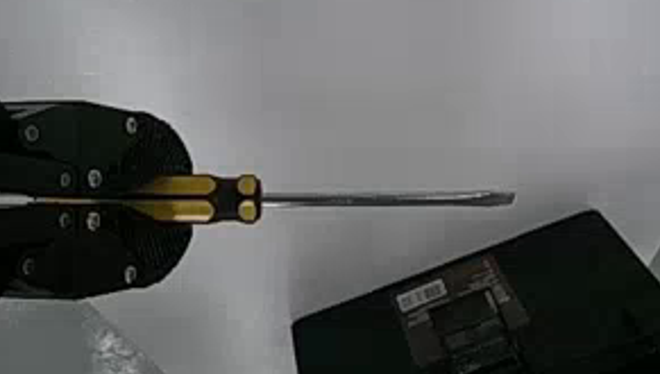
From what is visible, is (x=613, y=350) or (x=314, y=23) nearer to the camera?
(x=314, y=23)

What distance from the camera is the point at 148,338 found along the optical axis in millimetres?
473

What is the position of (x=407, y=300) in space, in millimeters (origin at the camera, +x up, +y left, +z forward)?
(-111, -75, 474)

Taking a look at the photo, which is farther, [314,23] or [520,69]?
[520,69]

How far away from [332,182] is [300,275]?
0.12 m

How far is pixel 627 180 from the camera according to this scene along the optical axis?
462 mm

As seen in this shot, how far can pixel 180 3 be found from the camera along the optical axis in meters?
0.26

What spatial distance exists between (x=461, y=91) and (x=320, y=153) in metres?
0.11

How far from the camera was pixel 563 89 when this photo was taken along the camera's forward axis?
358mm

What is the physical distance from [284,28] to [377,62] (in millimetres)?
63

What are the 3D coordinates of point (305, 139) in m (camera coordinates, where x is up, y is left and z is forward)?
(0.032, 0.017, 0.339)

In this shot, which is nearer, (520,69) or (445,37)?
(445,37)

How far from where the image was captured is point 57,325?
1.71 meters

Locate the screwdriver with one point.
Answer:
[379, 200]

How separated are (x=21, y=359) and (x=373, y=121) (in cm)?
199.3

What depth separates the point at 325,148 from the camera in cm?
34.9

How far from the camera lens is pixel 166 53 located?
272mm

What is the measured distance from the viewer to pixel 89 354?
1.87 m
